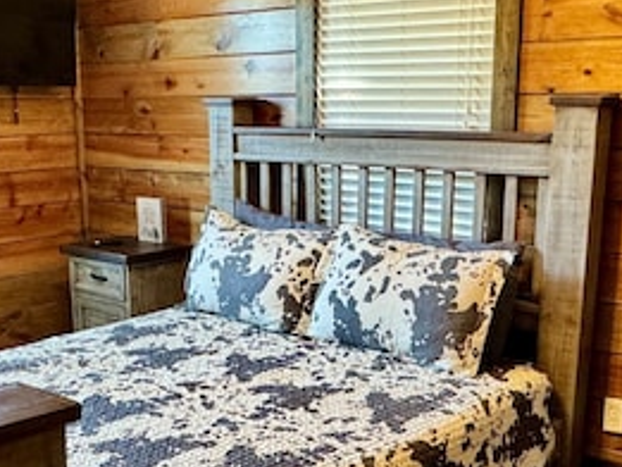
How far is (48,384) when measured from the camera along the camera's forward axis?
8.06ft

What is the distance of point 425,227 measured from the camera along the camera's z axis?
319 centimetres

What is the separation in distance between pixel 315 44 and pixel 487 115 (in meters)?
0.80

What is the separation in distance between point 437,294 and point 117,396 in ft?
3.35

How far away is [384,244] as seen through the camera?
2937 millimetres

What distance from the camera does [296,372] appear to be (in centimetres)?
259

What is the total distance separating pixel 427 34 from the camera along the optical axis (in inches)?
127

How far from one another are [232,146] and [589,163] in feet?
5.02

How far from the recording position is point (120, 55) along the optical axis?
13.8 feet

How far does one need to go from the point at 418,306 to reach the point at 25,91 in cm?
240

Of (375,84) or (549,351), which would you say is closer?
(549,351)

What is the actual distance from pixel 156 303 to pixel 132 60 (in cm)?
119

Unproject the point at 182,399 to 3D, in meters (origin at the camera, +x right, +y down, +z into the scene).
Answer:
(-0.36, 0.46, 2.35)

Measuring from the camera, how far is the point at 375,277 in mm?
2823

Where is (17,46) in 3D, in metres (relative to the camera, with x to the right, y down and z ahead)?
(-1.32, -0.83, 3.94)

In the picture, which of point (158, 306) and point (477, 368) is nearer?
point (477, 368)

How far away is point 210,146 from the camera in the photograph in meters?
3.76

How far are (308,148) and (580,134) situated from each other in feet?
3.59

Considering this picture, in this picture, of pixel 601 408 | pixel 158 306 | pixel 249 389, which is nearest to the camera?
pixel 249 389

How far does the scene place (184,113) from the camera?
3980 mm

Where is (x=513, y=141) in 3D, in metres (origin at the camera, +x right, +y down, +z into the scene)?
(0.66, -0.29, 2.90)

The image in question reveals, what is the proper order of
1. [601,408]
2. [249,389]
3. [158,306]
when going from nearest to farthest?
[249,389] → [601,408] → [158,306]
